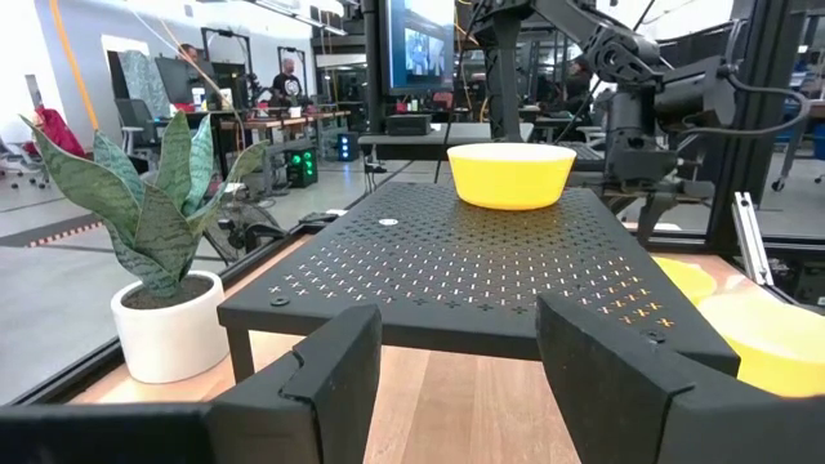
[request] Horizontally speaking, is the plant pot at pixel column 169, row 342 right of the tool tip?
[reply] No.
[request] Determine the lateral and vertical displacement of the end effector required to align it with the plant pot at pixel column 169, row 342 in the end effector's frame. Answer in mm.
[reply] left 232, then down 161
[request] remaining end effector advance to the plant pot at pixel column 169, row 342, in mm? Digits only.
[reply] 219
